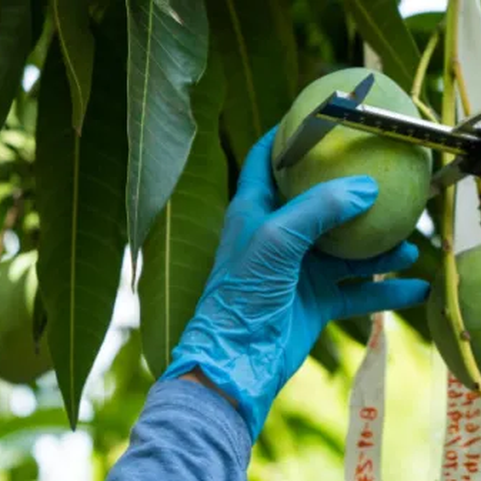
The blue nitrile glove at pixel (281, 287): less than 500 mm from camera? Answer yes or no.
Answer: No.
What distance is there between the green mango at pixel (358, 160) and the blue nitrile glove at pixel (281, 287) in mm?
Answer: 87 mm.
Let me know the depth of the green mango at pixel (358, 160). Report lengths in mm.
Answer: 963 mm.
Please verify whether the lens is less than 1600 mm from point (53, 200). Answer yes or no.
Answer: Yes.
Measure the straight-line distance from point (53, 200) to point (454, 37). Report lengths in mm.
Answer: 259 mm.
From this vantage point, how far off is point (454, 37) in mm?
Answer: 1036 mm.
